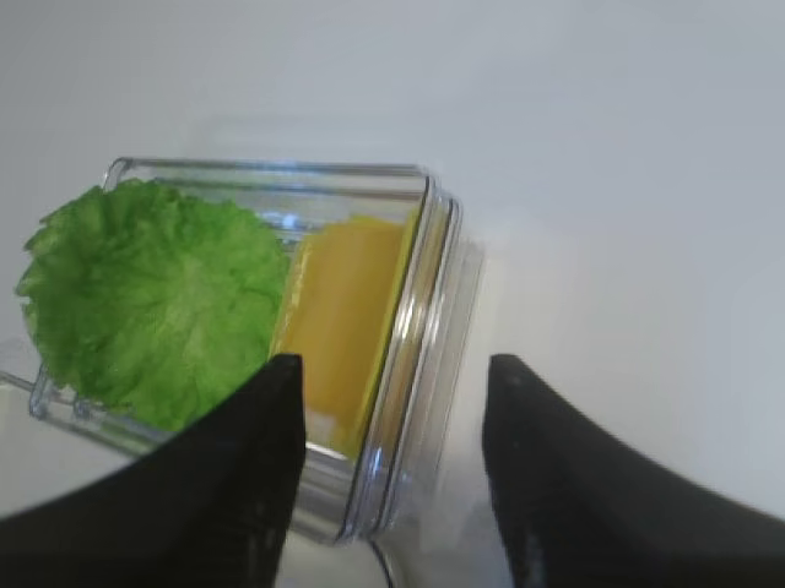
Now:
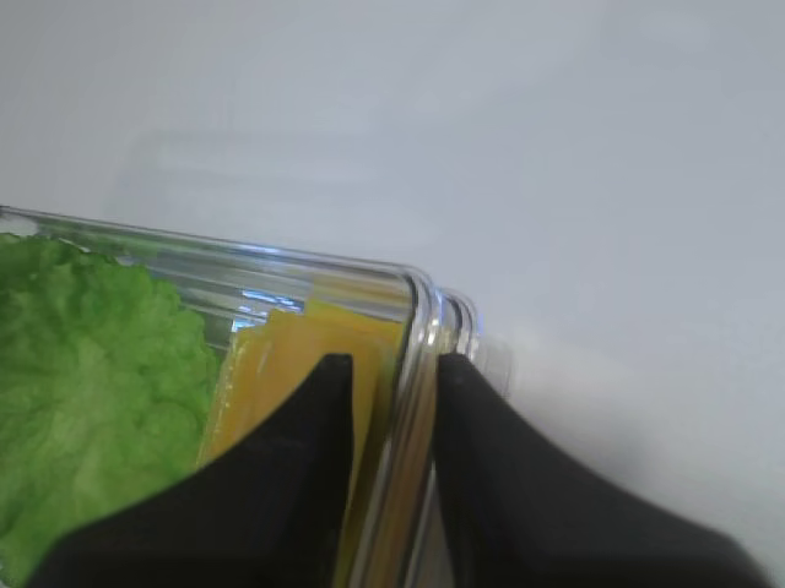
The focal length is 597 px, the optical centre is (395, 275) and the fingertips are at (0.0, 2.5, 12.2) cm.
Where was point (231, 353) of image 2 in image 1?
[298, 253]
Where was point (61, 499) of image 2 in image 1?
[175, 362]
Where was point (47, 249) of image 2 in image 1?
[161, 191]
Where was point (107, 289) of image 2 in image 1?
[202, 221]
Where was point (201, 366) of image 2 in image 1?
[275, 266]
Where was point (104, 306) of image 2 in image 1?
[201, 232]
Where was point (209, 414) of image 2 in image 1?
[282, 297]
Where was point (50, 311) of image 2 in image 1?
[163, 236]
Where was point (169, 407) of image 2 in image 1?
[253, 295]
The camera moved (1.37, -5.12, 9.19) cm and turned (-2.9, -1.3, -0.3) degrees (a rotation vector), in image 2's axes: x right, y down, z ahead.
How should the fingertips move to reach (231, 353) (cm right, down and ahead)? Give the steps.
Match in image 1: (298, 253)
Lens distortion: small
With the camera's turn undone = (298, 253) rotated by (2.9, 1.3, 0.3) degrees = (312, 222)
Parallax in y = 222 - 353 = -131 px
Pixels from centre = 222 - 275 = -53 px
Depth = (focal length × move down - pixels from centre × move ahead) / parallax = (597 × (-5.12) - (-53) × 9.19) / (-131) = (-3056.64 - (-487.07)) / (-131) = -2569.57 / (-131) = 19.6 cm
Right of the camera = (x - centre x) × depth / focal length = (231 - 395) × 19.6 / 597 = -5.4 cm
Down from the camera = (y - centre y) × depth / focal length = (353 - 275) × 19.6 / 597 = 2.6 cm
Offset = (right, down, depth) - fingertips = (-5.4, 2.6, 19.6) - (0.0, 2.5, 12.2) = (-5.4, 0.1, 7.4) cm
Is that point where the fingertips would close? no
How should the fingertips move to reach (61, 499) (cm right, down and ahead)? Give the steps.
Match in image 1: (175, 362)
Lens distortion: small
With the camera's turn undone = (175, 362) rotated by (2.9, 1.3, 0.3) degrees = (191, 330)
Parallax in y = 330 - 499 = -169 px
Pixels from centre = 330 - 275 = 55 px
Depth = (focal length × move down - pixels from centre × move ahead) / parallax = (597 × (-5.12) - 55 × 9.19) / (-169) = (-3056.64 - 505.45) / (-169) = -3562.09 / (-169) = 21.1 cm
Right of the camera ≈ -11.7 cm
Down from the camera ≈ 7.8 cm
Offset = (right, down, depth) - fingertips = (-11.7, 7.8, 21.1) - (0.0, 2.5, 12.2) = (-11.7, 5.3, 8.9) cm
Is that point where the fingertips would close? no
